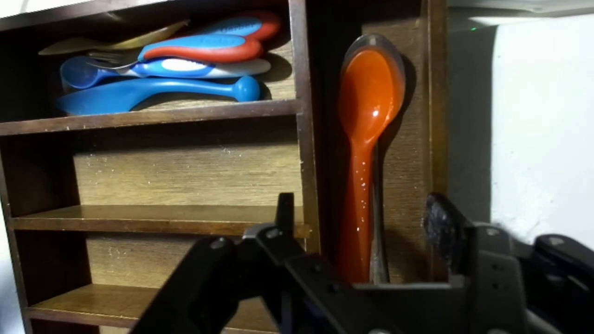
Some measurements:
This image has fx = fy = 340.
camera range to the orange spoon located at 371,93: 21cm.
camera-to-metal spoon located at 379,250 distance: 23cm.
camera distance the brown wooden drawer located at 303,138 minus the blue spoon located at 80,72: -7cm.
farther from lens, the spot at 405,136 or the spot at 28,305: The spot at 28,305.
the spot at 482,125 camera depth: 21cm.
